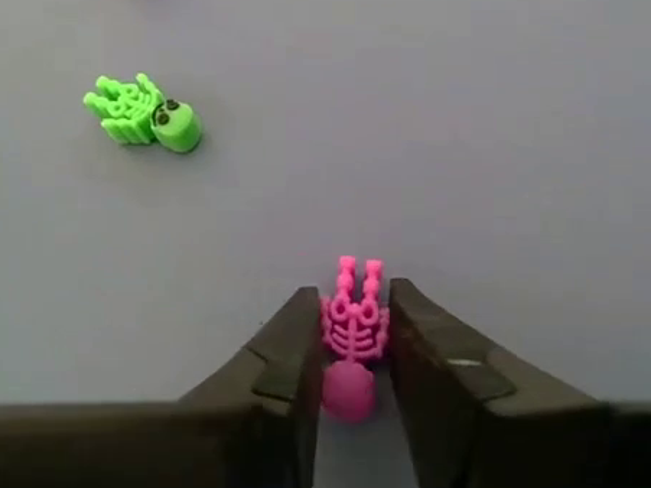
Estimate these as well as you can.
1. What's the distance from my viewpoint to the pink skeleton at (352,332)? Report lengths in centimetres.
9.9 centimetres
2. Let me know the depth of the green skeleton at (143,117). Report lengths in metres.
0.124 metres
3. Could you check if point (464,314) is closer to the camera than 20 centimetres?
yes
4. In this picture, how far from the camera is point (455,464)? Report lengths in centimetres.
7.0 centimetres
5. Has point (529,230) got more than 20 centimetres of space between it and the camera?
no
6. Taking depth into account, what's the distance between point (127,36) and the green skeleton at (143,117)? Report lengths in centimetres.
4.4 centimetres
